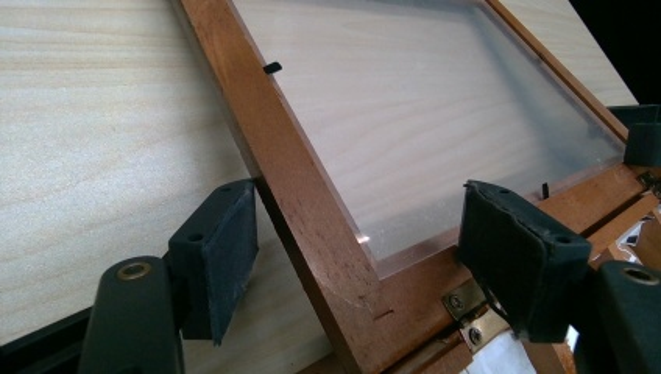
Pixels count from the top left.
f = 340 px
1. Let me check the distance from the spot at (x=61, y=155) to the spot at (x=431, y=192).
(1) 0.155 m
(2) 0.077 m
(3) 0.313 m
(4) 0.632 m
1
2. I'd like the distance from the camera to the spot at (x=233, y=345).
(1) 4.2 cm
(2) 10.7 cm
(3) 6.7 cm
2
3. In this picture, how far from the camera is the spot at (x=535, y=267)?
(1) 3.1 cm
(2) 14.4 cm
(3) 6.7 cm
3
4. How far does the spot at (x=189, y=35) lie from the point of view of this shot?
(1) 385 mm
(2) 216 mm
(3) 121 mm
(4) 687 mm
3
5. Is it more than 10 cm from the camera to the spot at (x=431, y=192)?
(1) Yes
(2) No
1
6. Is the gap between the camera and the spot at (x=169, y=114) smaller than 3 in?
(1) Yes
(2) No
2
